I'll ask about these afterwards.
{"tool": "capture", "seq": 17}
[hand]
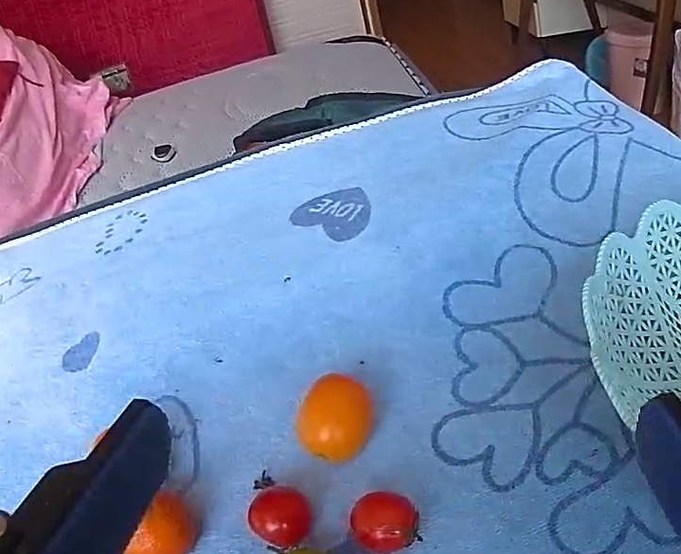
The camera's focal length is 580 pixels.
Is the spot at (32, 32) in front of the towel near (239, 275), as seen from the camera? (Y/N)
N.

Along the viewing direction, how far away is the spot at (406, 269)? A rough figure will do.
Around 0.37 metres.

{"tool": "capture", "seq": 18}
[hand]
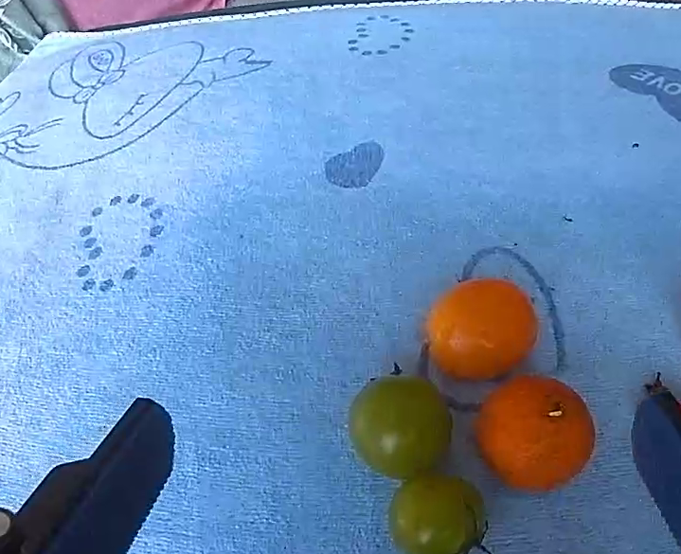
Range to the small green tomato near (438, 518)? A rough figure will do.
Around 0.16 metres.

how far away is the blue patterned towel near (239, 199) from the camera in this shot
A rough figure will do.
Around 0.29 metres.

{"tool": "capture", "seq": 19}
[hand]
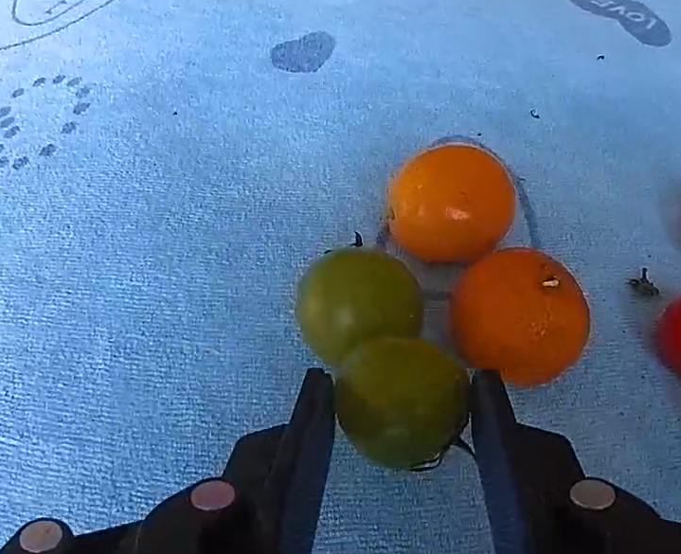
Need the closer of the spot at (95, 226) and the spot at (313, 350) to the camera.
The spot at (313, 350).

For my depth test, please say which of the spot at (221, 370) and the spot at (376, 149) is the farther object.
The spot at (376, 149).

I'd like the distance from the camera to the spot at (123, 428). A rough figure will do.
Around 0.15 metres.

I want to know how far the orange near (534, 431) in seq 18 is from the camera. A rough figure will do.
Around 0.17 metres.

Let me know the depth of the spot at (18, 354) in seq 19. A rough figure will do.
Around 0.16 metres.

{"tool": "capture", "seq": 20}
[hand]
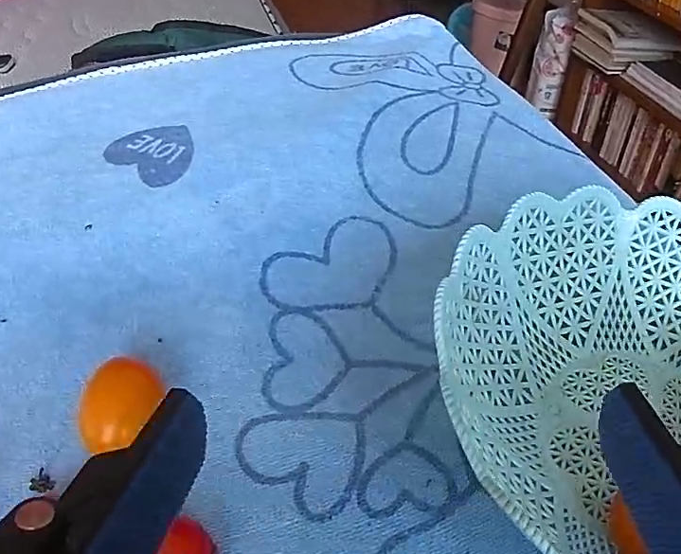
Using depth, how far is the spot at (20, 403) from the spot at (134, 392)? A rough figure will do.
Around 0.07 metres.

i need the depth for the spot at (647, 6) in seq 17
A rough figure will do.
Around 2.06 metres.

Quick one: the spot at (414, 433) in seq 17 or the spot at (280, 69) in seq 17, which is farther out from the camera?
The spot at (280, 69) in seq 17.

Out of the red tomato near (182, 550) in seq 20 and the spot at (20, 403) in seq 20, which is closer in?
The red tomato near (182, 550) in seq 20.

